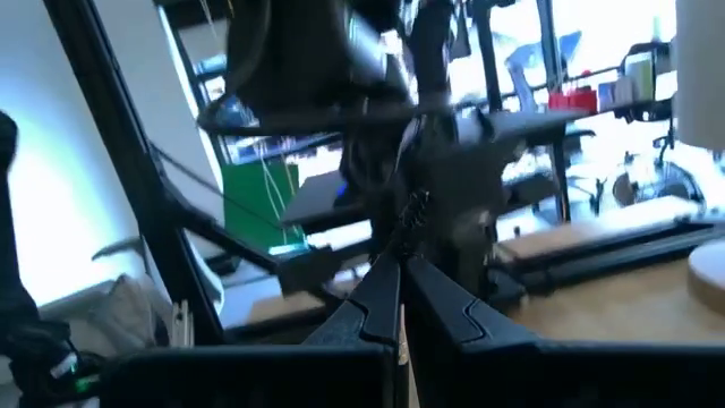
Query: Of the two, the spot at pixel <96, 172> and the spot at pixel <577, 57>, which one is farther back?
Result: The spot at pixel <577, 57>
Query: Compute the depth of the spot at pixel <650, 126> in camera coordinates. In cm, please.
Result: Approximately 293 centimetres
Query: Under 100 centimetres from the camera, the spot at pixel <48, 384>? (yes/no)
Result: Yes
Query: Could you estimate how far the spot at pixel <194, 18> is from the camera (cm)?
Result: Approximately 264 centimetres
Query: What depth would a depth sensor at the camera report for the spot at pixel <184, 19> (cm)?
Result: Approximately 263 centimetres
